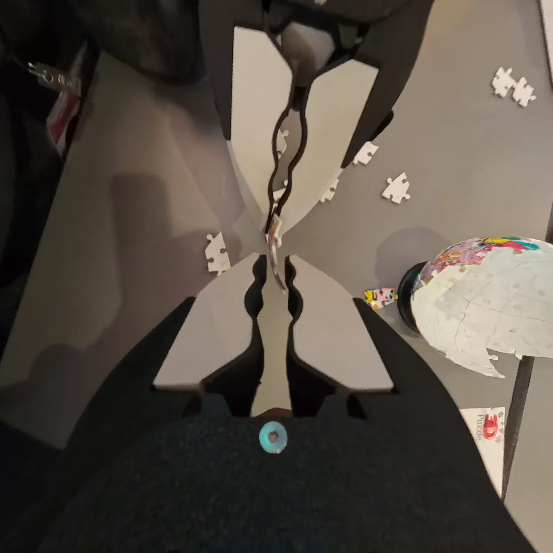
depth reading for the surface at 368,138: 11.4 cm
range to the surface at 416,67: 28.8 cm
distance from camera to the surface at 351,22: 9.3 cm
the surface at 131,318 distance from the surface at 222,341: 20.0 cm
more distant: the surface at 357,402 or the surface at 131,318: the surface at 131,318
